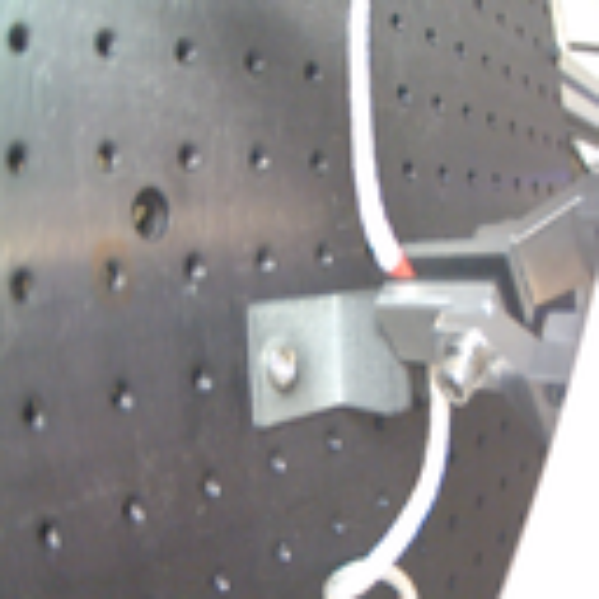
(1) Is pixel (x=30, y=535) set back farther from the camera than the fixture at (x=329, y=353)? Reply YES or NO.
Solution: NO
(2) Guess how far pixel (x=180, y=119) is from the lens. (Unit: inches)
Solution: about 5.4 in
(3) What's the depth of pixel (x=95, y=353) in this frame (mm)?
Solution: about 123 mm
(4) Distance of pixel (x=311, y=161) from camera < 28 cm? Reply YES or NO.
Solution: YES
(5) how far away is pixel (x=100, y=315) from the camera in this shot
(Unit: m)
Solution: about 0.123 m
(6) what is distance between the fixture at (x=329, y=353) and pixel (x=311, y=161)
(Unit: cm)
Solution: about 5.1 cm
